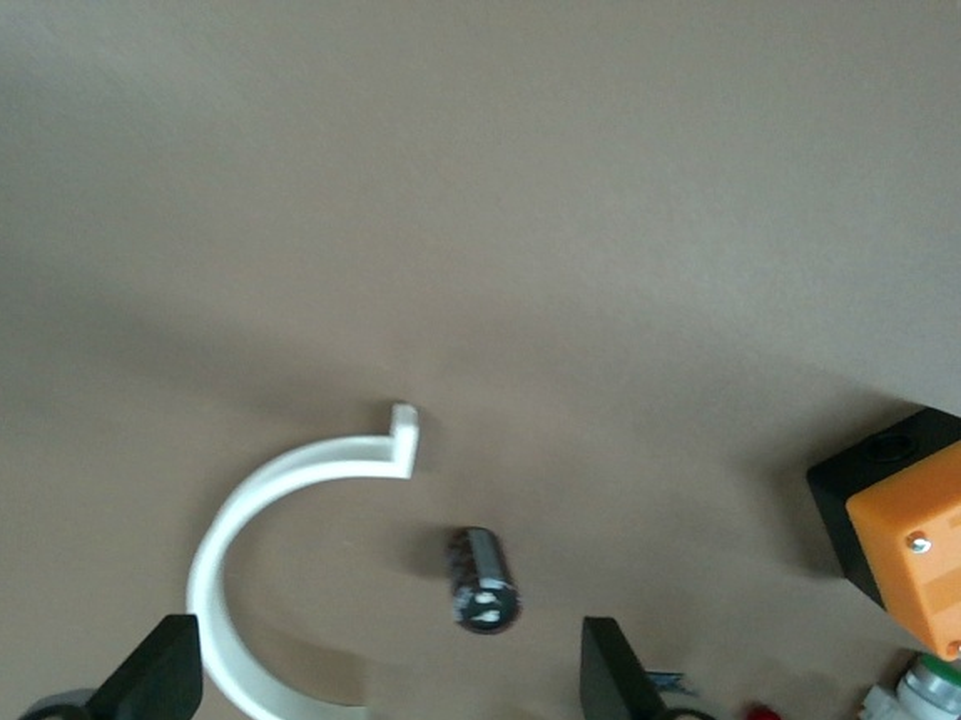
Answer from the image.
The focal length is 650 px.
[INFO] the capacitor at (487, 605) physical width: 26 mm
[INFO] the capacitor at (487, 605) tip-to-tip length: 49 mm
